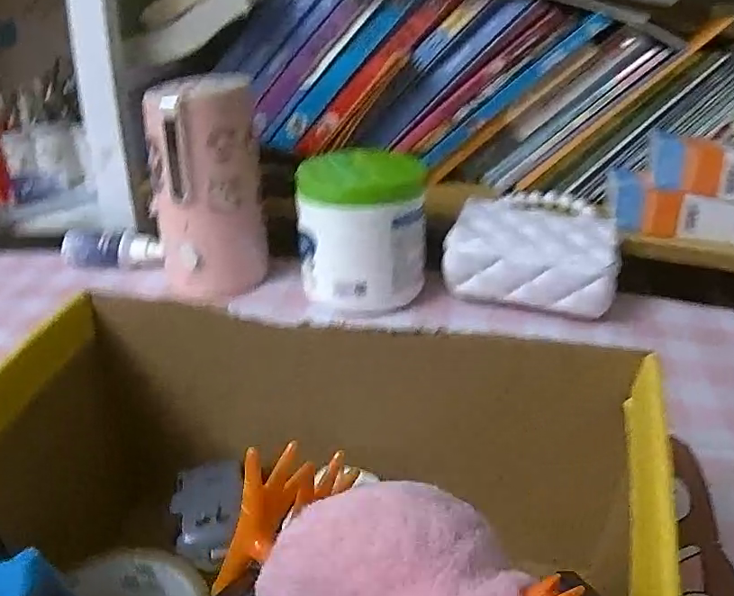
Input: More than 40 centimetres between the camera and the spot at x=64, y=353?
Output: No.
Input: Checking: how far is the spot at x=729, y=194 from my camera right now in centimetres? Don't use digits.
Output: Forty-nine centimetres.
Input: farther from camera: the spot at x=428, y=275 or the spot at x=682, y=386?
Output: The spot at x=428, y=275.
